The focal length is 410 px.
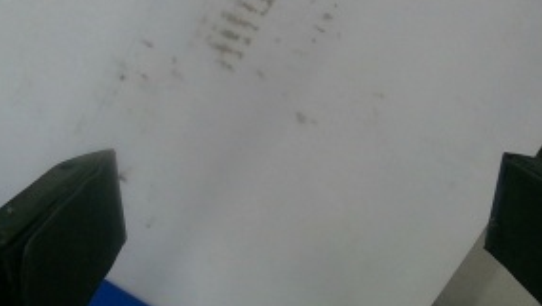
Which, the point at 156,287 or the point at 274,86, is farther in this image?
the point at 156,287

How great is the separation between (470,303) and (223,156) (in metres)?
0.33

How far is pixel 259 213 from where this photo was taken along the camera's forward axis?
1.036ft

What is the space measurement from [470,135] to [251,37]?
0.576ft

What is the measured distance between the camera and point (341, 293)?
12.64 inches

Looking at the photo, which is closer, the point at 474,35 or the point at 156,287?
the point at 474,35

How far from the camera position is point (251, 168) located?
0.31 meters

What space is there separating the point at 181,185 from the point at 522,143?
0.26 meters

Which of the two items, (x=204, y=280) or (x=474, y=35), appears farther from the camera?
(x=204, y=280)

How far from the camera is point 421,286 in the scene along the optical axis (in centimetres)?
31.8

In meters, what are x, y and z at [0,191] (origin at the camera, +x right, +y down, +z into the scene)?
(-0.214, 0.030, 0.322)

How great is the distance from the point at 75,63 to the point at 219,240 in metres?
0.17

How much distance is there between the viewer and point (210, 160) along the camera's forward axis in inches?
12.29

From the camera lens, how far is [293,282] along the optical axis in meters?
0.32

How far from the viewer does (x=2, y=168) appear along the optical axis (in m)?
0.32

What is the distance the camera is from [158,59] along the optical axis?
0.30m

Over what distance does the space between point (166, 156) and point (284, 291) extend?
5.47 inches

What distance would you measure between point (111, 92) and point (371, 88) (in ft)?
0.64

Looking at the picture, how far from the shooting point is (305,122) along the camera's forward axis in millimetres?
307

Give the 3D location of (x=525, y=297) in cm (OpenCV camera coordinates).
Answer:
(26.7, 15.2, 43.3)

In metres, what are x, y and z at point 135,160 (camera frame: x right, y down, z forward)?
(-0.104, 0.006, 0.314)
